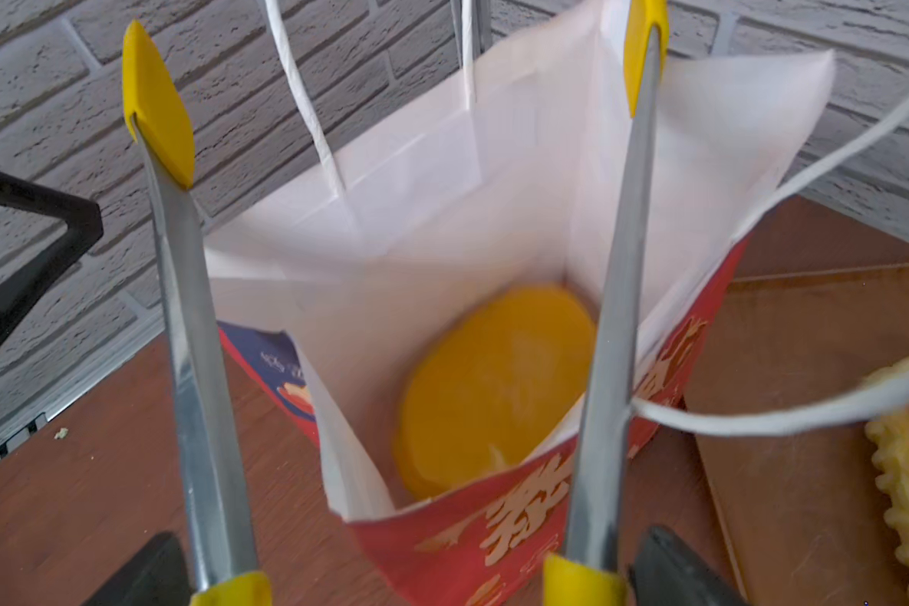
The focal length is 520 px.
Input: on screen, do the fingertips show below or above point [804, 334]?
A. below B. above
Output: A. below
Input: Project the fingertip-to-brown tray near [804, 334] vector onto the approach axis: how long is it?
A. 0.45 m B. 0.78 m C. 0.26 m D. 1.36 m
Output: C. 0.26 m
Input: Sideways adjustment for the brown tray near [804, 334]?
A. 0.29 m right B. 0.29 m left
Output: A. 0.29 m right
